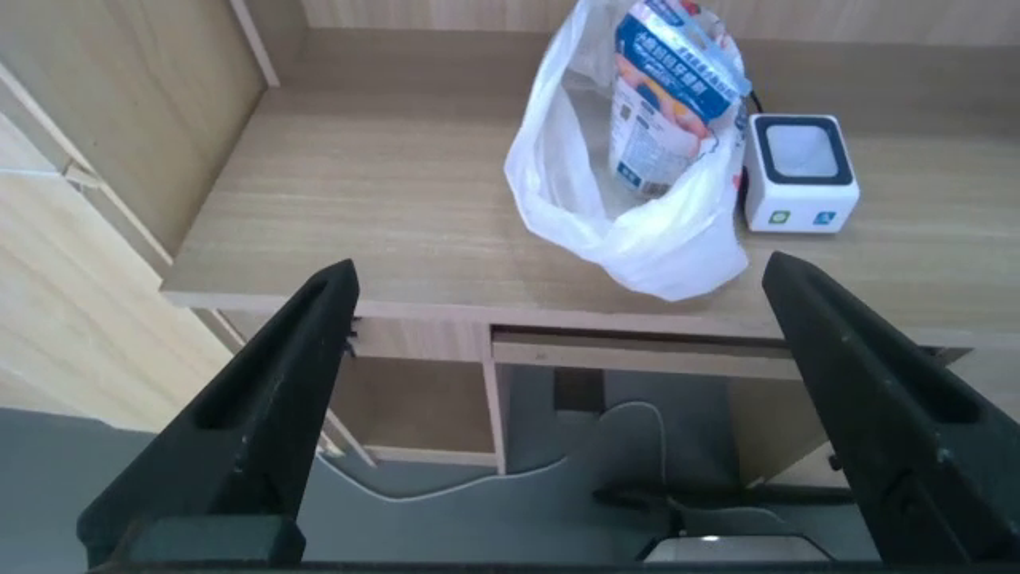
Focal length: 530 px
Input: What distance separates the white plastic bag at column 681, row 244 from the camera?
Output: 43.8 centimeters.
